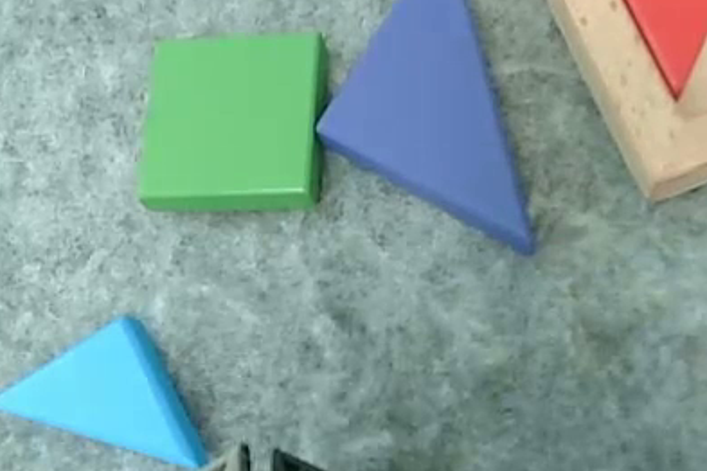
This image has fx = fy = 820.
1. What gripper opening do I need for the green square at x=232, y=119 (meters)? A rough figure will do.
I'd say 0.04 meters.
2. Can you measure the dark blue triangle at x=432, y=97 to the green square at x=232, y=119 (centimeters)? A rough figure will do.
~4 centimeters
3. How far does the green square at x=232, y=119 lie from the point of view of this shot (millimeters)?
About 174 millimeters from the camera.
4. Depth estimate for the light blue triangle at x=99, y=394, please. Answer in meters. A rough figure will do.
That's 0.17 meters.
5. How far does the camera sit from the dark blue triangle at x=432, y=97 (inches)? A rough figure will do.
I'd estimate 7 inches.
